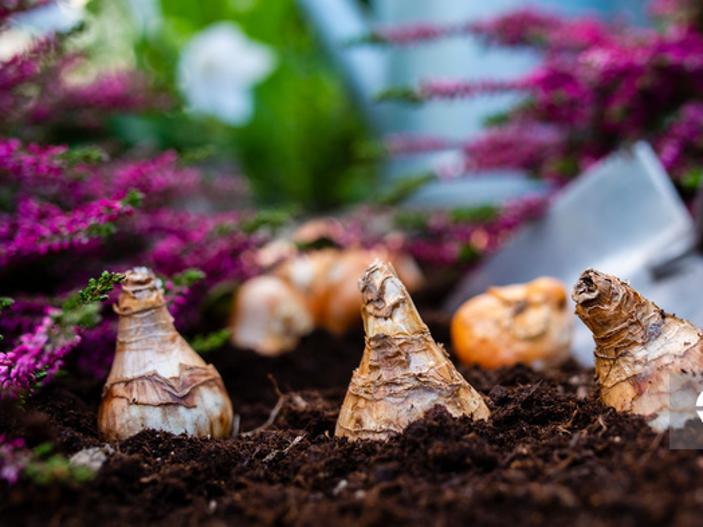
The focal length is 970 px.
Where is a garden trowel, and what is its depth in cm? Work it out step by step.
Pixel: (607, 242)
Endpoints: (448, 298), (692, 231)
Size in the image = √((692 - 448)² + (298 - 231)²) = 253 px
Actual size ≈ 13.0 cm
Depth = focal length · actual size / size in the image = 970 · 13.0 / 253 = 49.8 cm
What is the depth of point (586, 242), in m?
0.50
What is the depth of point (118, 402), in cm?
34.6
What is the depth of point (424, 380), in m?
0.33
